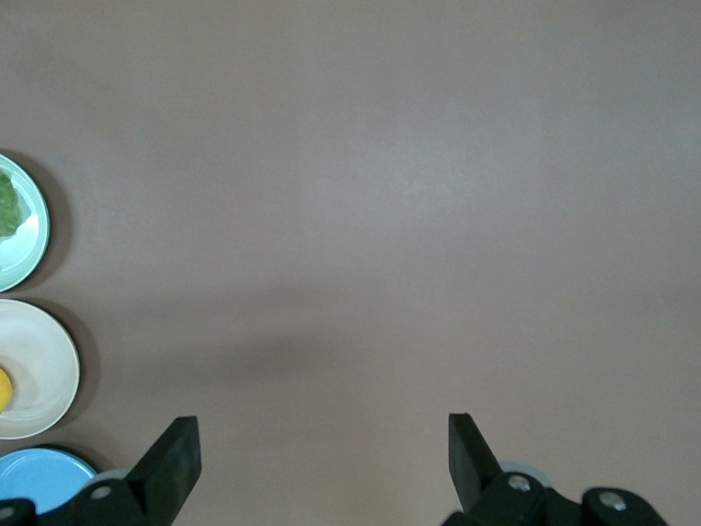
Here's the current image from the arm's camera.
Q1. How far into the scene is the plates at pixel [34, 368], counting from the camera?
A1. Maybe 60.7 cm.

Q2. Are the camera and the point at [551, 140] separated by more than 100 cm? Reply YES or NO.
A2. NO

Q3. Of the point at [624, 226] and the point at [158, 482], which has the smaller depth?
A3. It's the point at [158, 482].

Q4. Please tell me the depth of the point at [80, 82] as seen from the camera.
A4. About 57.5 cm.

Q5. How long would a straight line from the point at [80, 82] to the plates at pixel [34, 368] be?
A5. ~41.1 cm

Q6. In the actual world, the point at [624, 226] is how far from the point at [158, 482]?
A6. Estimated: 67.8 cm.

